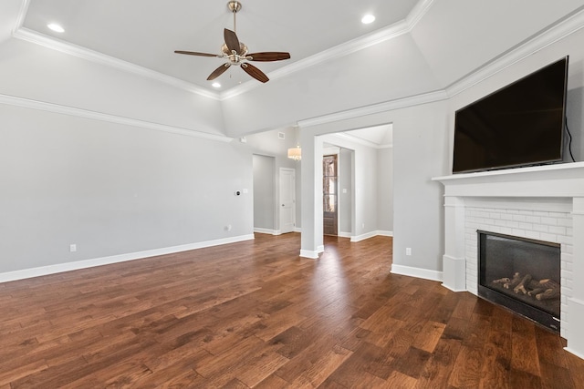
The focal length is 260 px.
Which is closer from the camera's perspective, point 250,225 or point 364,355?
point 364,355

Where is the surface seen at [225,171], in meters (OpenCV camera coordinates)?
(-1.75, -0.60, 6.93)

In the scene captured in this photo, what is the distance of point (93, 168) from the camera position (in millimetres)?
4727

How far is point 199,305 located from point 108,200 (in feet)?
10.6

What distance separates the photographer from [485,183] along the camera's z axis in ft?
9.77

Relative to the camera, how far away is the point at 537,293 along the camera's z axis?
2.58m

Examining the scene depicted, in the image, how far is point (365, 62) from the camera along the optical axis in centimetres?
384

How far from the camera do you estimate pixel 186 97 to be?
5617 mm

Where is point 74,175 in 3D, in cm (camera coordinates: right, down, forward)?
(-375, -33, 452)

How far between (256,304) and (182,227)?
3.69 meters

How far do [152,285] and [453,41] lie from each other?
4982 millimetres

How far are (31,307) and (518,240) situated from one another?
5.48 m

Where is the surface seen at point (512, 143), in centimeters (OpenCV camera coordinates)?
(224, -52, 267)

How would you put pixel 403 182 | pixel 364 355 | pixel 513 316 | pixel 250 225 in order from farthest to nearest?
pixel 250 225 → pixel 403 182 → pixel 513 316 → pixel 364 355

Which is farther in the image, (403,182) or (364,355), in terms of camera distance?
(403,182)

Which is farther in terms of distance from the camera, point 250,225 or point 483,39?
point 250,225

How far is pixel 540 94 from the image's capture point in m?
2.39

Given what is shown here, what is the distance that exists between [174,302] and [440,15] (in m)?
4.45

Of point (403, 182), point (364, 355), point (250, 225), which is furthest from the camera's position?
point (250, 225)

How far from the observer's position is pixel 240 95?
5.65 m

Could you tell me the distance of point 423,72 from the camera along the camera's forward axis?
142 inches

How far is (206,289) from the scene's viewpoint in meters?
3.57

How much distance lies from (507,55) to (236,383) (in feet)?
13.1
